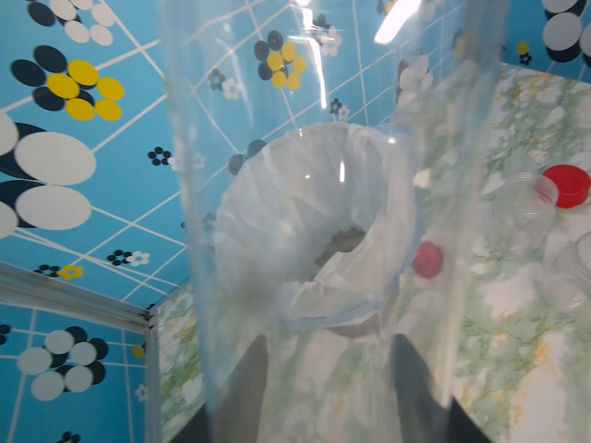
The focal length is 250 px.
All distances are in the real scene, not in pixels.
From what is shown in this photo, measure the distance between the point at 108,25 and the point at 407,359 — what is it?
55.2 centimetres

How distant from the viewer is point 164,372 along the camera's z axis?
23.63 inches

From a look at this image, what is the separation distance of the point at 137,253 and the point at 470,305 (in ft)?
2.34

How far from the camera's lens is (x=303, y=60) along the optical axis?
50.9cm

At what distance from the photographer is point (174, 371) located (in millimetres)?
589

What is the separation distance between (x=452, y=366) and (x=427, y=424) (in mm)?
385

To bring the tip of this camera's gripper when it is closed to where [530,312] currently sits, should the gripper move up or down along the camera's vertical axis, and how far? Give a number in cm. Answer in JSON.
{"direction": "down", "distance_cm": 8.2}

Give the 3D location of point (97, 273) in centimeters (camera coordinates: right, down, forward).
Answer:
(-44.9, 11.0, 64.0)

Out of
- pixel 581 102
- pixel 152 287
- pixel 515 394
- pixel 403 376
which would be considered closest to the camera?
pixel 403 376

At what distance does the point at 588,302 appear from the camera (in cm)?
30.7

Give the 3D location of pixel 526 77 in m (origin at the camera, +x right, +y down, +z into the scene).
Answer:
(0.570, -0.333, 0.527)

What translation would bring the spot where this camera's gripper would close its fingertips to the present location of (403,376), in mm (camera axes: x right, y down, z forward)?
(23, 1, -18)

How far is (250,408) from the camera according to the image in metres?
0.09

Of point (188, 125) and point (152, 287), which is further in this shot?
point (152, 287)

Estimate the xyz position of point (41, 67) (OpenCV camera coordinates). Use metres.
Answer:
(-0.369, -0.213, 0.404)

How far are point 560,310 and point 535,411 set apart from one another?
0.14 metres

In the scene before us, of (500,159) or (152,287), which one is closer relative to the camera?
(500,159)

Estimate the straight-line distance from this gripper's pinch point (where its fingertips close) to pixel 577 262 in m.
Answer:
0.48

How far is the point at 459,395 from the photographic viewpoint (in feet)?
1.09

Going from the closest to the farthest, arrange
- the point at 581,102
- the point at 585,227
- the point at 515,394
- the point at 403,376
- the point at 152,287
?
1. the point at 403,376
2. the point at 515,394
3. the point at 585,227
4. the point at 581,102
5. the point at 152,287

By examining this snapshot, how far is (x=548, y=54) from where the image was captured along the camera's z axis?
0.54 m

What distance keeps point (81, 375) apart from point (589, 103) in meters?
1.12

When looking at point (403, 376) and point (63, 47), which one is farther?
point (63, 47)

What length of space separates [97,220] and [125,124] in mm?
208

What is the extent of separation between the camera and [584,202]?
0.36 meters

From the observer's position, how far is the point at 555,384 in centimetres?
29.1

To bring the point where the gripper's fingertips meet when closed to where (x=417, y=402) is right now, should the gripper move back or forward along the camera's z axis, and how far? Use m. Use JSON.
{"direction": "back", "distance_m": 0.030}
